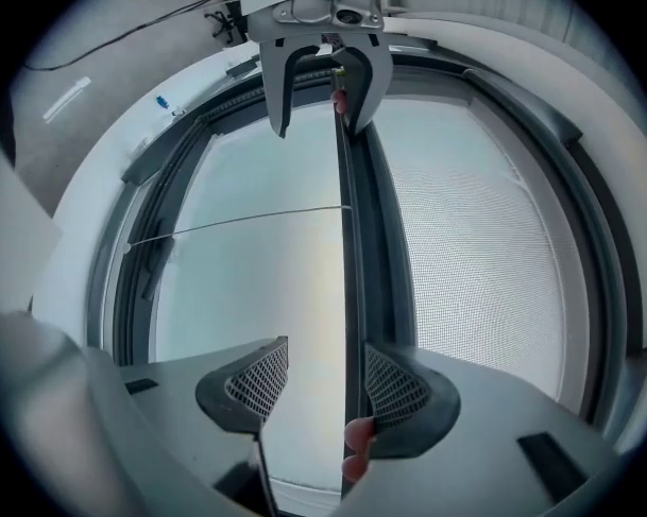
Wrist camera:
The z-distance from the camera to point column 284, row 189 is 0.245 m.
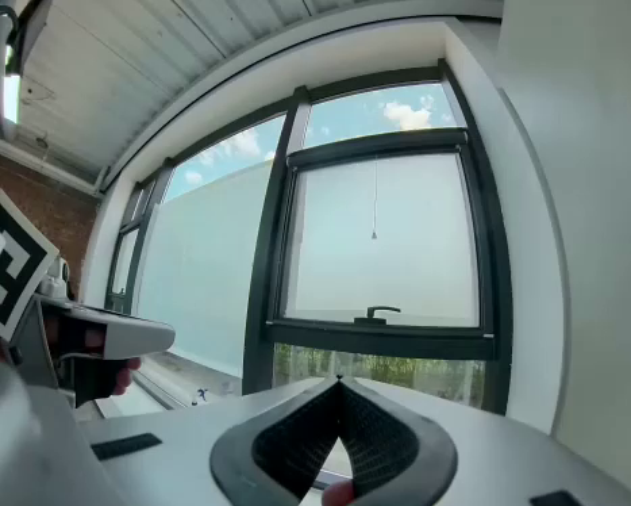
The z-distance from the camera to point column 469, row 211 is 0.648 m.
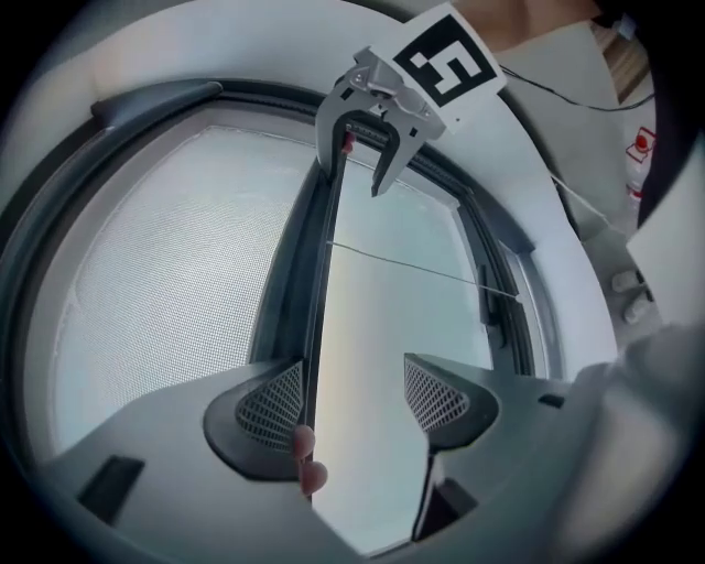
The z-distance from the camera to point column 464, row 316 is 0.291 m.
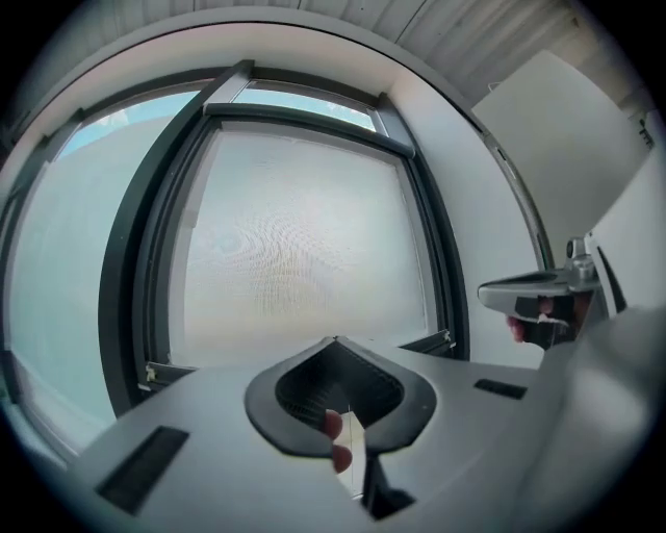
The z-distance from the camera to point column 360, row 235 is 0.486 m.
